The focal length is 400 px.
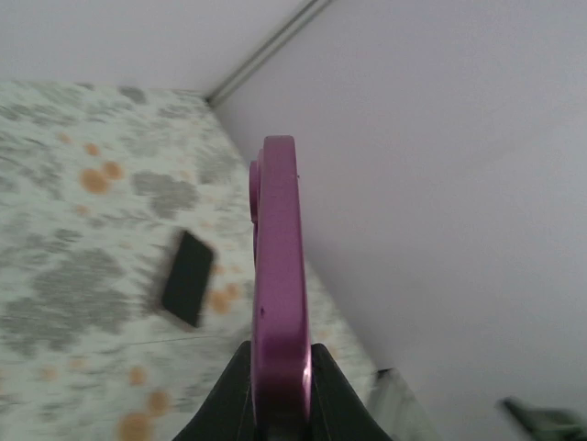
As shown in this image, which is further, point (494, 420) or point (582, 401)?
point (494, 420)

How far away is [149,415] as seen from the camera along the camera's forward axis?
41.7cm

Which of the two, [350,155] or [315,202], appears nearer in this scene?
[350,155]

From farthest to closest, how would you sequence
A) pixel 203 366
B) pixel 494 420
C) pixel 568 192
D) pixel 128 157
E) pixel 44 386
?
pixel 494 420
pixel 568 192
pixel 128 157
pixel 203 366
pixel 44 386

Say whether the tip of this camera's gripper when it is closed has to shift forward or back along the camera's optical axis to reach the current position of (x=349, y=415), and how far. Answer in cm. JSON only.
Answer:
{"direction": "back", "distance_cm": 3.6}

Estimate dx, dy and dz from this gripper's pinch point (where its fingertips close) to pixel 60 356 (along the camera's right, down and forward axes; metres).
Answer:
(-0.225, 0.099, 0.281)

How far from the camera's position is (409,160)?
0.776 meters

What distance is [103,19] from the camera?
49.2cm

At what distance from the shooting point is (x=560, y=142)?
67.7cm

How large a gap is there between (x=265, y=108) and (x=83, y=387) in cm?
64.3

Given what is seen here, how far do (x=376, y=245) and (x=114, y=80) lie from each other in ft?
1.906

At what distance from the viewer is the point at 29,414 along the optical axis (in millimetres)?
333

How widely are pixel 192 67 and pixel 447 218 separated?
0.562m

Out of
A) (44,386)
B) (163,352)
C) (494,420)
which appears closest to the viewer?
(44,386)

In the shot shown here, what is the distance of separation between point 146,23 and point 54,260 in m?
0.350

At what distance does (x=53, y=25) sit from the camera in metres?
0.451

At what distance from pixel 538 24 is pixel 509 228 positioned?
34.2 cm

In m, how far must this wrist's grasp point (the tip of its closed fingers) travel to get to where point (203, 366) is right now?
0.452

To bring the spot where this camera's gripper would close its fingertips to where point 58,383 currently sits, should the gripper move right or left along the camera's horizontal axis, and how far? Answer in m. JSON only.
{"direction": "left", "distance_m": 0.220}

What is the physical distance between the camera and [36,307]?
14.94 inches

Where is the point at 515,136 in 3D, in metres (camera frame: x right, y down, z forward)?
(0.385, -0.145, 0.699)

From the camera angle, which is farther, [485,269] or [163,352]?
[485,269]

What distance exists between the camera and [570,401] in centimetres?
77.5

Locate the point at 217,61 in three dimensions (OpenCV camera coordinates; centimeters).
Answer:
(-14.8, -31.1, 76.8)

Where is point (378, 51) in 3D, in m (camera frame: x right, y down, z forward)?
(0.158, -0.315, 0.747)

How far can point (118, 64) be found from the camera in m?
0.593

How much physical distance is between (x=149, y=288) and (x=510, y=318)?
26.41 inches
